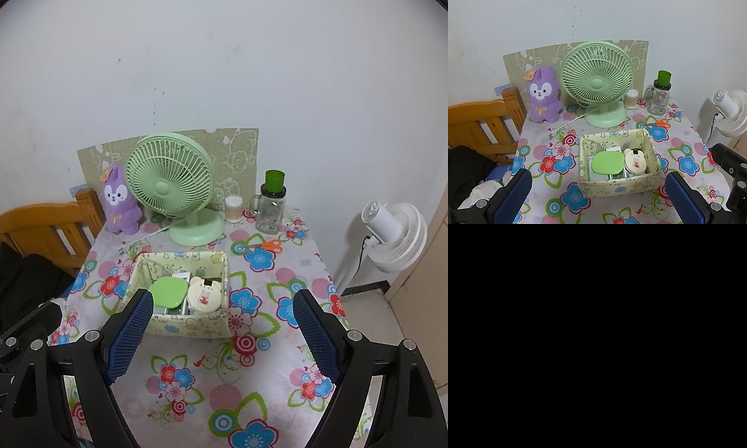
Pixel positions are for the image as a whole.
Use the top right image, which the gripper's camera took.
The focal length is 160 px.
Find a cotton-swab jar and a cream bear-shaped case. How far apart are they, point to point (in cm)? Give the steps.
Cotton-swab jar: pixel (632, 99), depth ≈ 65.6 cm
Cream bear-shaped case: pixel (635, 161), depth ≈ 42.9 cm
Gap across the image ≈ 21.4 cm
Depth gap = 65.6 − 42.9 = 22.7 cm
Distance = √(gap across the image² + depth gap²) = √(21.4² + 22.7²) = 31.2 cm
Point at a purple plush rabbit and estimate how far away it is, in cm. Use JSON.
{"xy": [544, 99], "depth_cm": 57.9}
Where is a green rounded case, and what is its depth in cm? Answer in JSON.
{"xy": [607, 163], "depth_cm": 42.3}
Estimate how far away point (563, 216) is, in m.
0.365
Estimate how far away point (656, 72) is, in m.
0.672
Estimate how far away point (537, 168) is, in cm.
48.1
